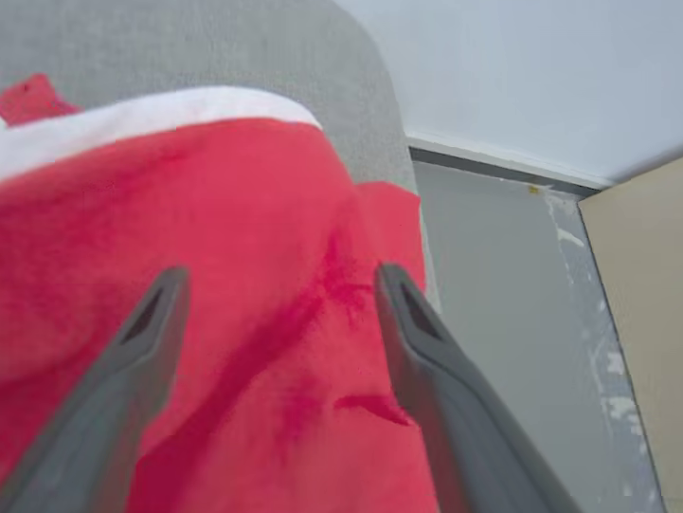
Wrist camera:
What depth does the camera see point (106, 98) at? Approx. 204 mm
Point (399, 150): how much farther than point (64, 16)? Approx. 105 mm
which is nearer, point (524, 5) or point (245, 35) Point (245, 35)
